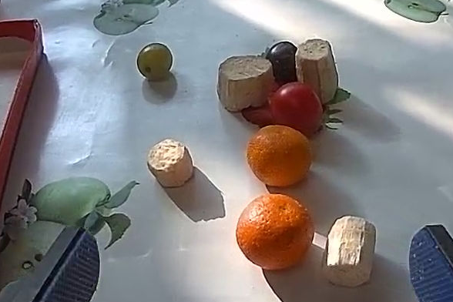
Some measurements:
- Considering the location of the smaller orange at pixel 278,152, what displacement along the camera's left/right, up/down and forward/back would the rough beige cylindrical chunk at pixel 244,80 need to reach it? (in millimetres) Count left and down and forward as positive.
= -19, 40, -51
- Is the pale cylindrical chunk at pixel 171,163 found to the left or right of the smaller orange at pixel 278,152 in this wrist-cam image?
= left
- With fingers that open to 20mm, is the rough beige cylindrical chunk at pixel 244,80 too wide for the gripper to close around it? Write 1 for yes and 0 for no.
= 1
